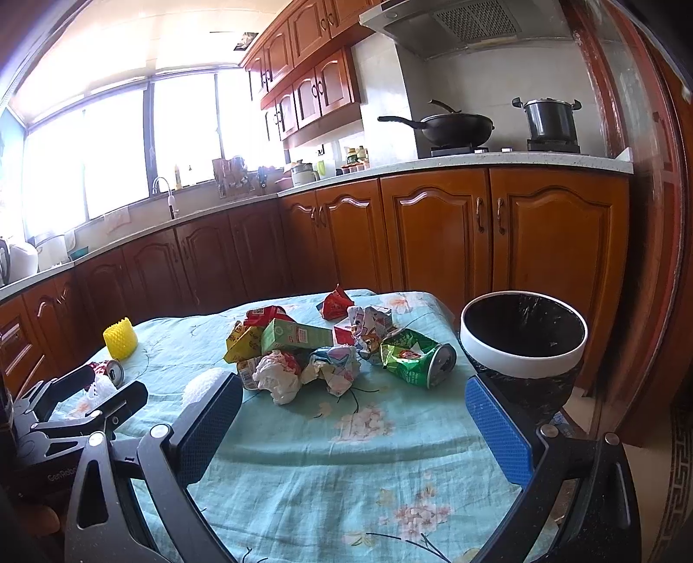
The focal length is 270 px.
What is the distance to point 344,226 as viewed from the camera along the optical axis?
1.241 meters

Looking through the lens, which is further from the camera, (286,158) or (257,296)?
(286,158)

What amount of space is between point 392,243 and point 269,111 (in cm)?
174.3

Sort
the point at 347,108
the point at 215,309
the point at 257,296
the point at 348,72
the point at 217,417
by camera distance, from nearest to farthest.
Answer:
1. the point at 217,417
2. the point at 348,72
3. the point at 347,108
4. the point at 215,309
5. the point at 257,296

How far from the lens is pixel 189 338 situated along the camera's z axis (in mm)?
489

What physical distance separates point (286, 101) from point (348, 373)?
6.929 ft

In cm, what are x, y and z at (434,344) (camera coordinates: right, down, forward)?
(10.1, 5.9, 31.6)

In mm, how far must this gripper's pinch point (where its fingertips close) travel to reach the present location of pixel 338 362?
165

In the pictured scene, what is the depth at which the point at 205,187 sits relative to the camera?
5.425 feet

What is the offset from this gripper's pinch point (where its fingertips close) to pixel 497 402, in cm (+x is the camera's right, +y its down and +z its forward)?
(5.0, 0.1, -5.0)

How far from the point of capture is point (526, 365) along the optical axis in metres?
0.248

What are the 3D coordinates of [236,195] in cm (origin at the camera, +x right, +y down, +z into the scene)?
(-85.1, -74.6, 174.0)

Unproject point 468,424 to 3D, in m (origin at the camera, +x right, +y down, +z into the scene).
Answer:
(0.109, 0.119, 0.214)

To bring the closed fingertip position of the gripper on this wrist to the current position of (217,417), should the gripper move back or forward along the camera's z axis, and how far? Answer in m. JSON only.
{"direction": "back", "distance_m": 0.046}

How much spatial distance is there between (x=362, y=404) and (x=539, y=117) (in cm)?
102.0

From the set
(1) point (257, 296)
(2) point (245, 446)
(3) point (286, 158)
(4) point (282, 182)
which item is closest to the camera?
(2) point (245, 446)

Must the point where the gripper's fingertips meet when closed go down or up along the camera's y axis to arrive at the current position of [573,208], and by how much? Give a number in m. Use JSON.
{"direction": "up", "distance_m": 0.279}

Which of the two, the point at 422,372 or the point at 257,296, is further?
the point at 257,296

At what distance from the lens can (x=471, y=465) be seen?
0.173 metres

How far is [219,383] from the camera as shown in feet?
0.312

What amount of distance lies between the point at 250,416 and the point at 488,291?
812mm

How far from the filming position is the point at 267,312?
1.138ft

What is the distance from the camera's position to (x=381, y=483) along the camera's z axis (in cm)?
17.9

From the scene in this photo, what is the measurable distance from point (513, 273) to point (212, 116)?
96.30 inches

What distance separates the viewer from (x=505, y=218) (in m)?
0.684

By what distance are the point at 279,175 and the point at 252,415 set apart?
2.069 metres
